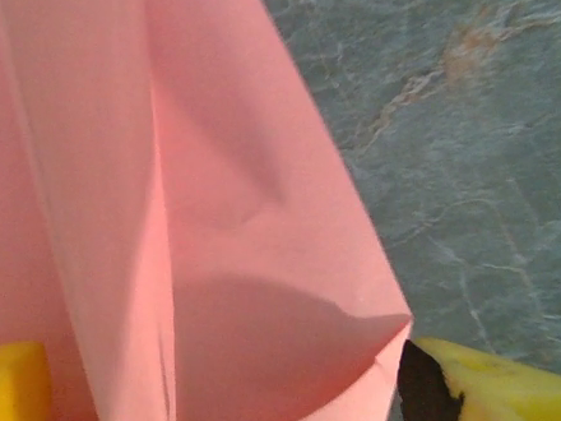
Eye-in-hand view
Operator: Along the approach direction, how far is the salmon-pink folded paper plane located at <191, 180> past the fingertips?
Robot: 32 mm
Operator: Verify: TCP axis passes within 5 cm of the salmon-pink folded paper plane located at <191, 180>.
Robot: Yes
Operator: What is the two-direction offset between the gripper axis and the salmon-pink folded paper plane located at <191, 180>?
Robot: Left: 6 mm, up: 23 mm
